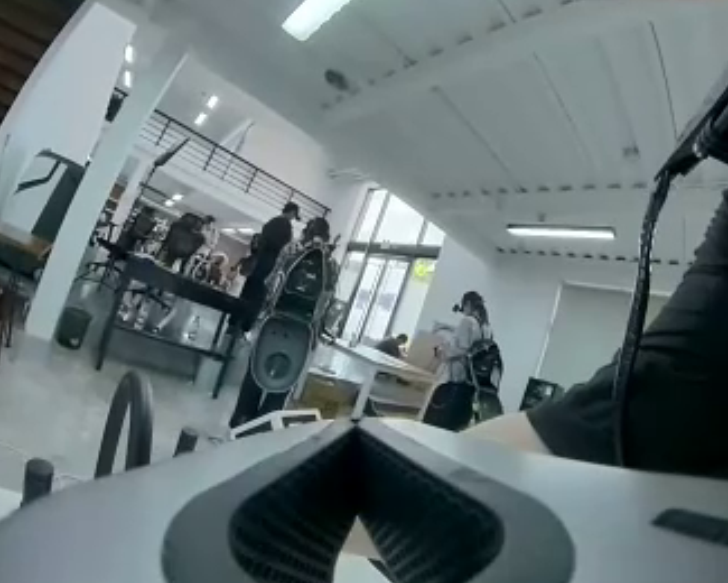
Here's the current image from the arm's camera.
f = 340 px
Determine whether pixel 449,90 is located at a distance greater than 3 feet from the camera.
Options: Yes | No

Yes

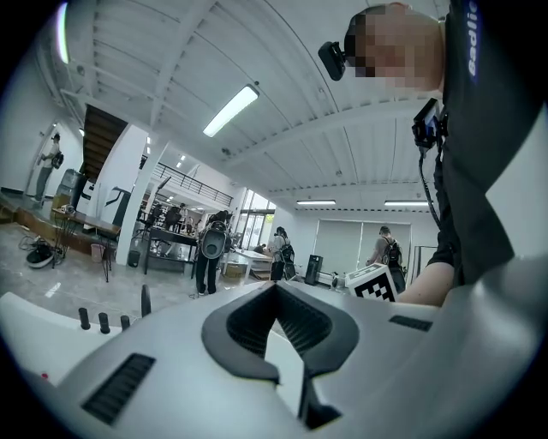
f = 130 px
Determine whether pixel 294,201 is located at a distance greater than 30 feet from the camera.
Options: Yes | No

No

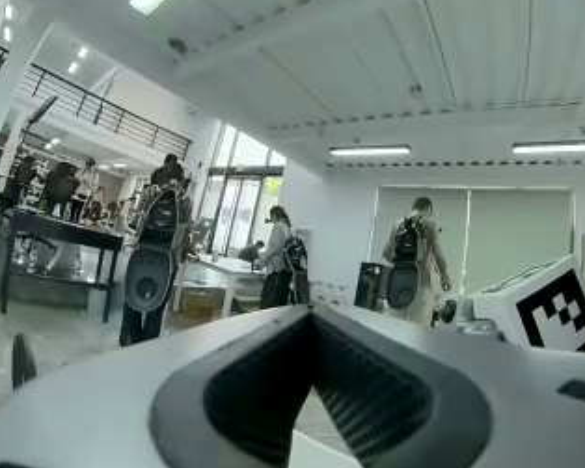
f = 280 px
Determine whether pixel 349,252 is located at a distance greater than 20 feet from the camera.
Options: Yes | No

No

